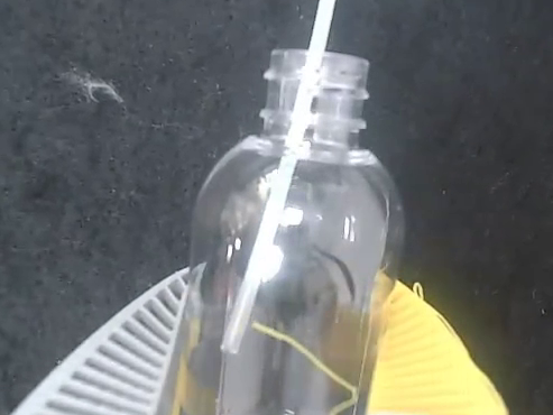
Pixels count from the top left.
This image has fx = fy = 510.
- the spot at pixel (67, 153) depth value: 13.5 centimetres
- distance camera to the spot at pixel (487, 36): 13.3 centimetres
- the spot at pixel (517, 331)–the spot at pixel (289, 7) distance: 11.2 centimetres
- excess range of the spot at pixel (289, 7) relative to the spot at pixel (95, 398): 4.4 centimetres
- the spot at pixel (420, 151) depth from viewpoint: 13.9 centimetres
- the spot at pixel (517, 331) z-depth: 15.0 centimetres
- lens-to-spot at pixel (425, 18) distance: 13.2 centimetres
